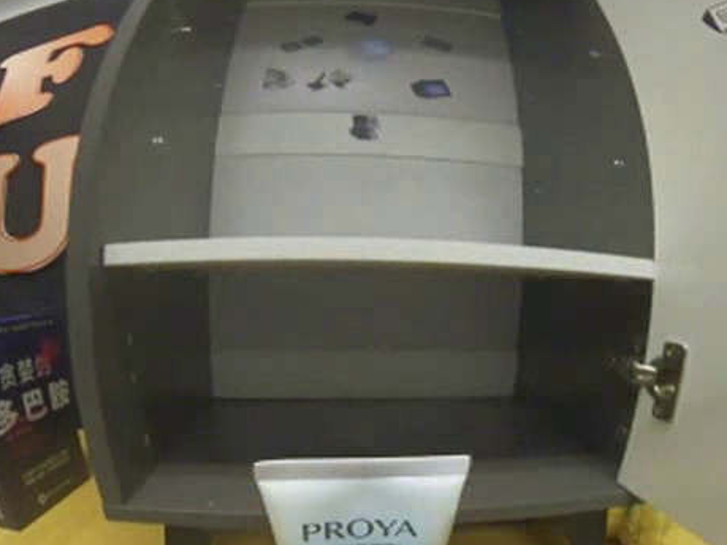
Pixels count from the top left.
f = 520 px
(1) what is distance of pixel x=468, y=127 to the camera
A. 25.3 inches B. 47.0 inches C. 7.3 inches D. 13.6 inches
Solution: A
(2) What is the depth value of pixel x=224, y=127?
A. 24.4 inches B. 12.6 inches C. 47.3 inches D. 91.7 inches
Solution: A
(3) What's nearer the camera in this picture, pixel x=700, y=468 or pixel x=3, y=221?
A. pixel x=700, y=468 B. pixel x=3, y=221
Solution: A
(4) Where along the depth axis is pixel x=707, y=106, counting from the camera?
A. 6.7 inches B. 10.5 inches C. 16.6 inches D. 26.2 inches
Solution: B
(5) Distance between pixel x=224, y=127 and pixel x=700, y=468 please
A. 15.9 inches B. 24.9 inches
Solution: B
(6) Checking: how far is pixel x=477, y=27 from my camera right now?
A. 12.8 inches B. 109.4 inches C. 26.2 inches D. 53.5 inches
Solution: C
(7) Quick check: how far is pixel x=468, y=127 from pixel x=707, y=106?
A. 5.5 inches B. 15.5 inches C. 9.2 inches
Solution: B
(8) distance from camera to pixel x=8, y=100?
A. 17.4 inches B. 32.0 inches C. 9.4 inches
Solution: B
